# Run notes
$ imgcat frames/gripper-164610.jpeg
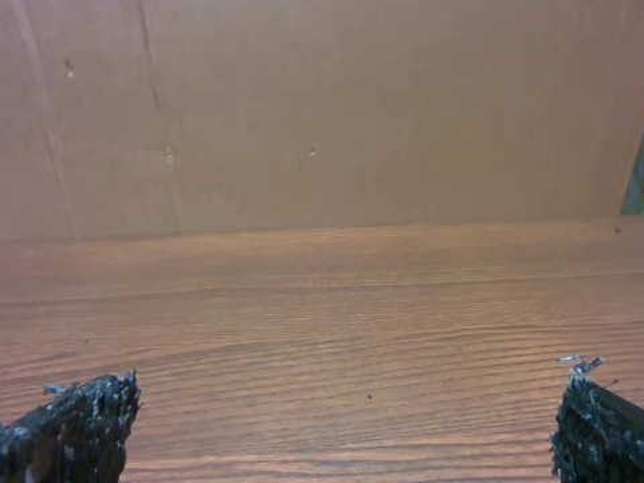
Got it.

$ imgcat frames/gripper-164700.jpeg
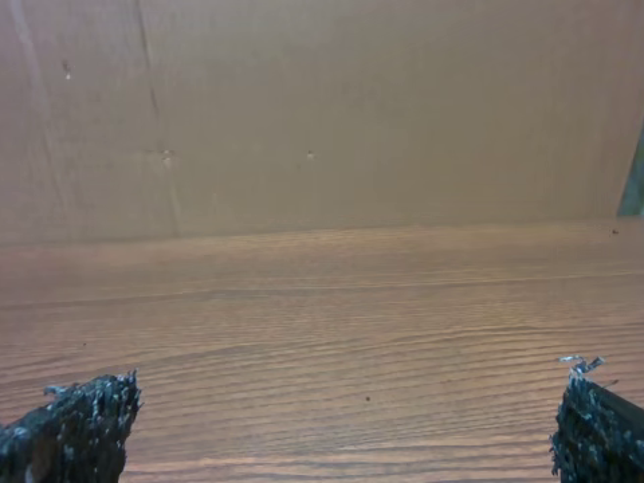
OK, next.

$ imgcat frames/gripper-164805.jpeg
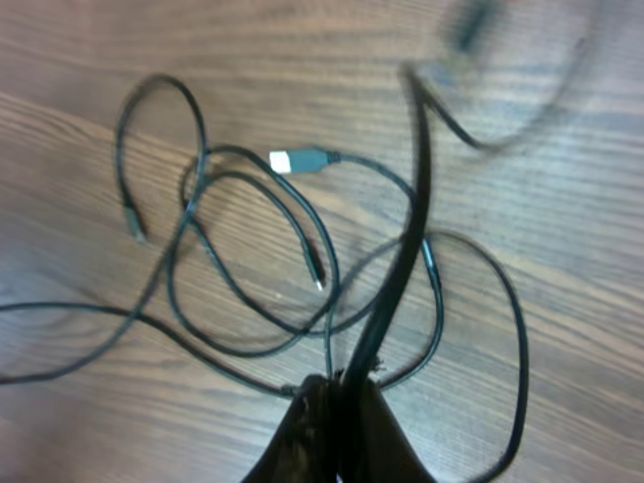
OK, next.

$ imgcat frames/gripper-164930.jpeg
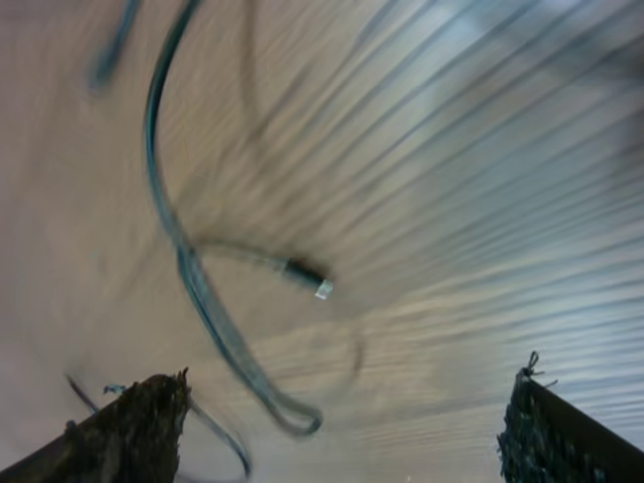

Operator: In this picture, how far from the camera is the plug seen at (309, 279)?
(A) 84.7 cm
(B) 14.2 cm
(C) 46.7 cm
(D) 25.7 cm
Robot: (D)
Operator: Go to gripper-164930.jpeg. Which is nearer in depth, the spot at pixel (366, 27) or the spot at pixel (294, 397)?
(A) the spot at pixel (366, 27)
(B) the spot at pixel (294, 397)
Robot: (A)
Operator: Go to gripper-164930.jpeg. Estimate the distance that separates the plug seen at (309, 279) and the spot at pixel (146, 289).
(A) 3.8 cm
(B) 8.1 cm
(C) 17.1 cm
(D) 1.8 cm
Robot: (C)
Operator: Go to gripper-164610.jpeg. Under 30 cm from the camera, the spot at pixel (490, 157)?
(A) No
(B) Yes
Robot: (A)
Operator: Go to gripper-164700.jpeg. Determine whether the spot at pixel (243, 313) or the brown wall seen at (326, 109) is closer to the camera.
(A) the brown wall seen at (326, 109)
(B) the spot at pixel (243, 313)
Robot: (B)
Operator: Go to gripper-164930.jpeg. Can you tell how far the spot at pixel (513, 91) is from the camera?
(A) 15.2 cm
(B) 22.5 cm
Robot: (A)
